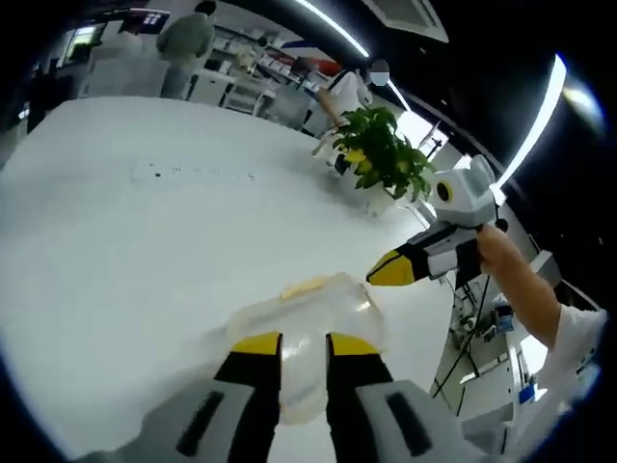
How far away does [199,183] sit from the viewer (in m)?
0.329

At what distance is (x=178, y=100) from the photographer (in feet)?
1.902

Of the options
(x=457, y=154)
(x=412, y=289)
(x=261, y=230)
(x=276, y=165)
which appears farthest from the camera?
(x=457, y=154)

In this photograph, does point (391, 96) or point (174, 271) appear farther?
point (391, 96)

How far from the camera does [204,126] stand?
51.1cm

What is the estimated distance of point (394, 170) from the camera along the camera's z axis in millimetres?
532

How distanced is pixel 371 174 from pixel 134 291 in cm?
59.2

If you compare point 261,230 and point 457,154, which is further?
point 457,154

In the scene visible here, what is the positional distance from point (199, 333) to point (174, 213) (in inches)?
7.01

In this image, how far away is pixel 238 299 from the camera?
0.231 m

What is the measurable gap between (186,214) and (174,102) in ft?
2.179

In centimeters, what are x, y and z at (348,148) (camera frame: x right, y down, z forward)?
(12.9, -26.7, 54.4)

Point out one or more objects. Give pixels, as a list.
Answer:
- yellow latches [308,287]
- container [308,311]

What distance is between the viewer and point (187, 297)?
7.64 inches

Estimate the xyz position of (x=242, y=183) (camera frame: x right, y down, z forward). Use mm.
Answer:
(-131, -117, 404)

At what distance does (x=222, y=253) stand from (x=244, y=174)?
0.784 feet

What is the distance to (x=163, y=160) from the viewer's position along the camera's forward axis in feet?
1.024

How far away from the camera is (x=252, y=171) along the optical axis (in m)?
0.460
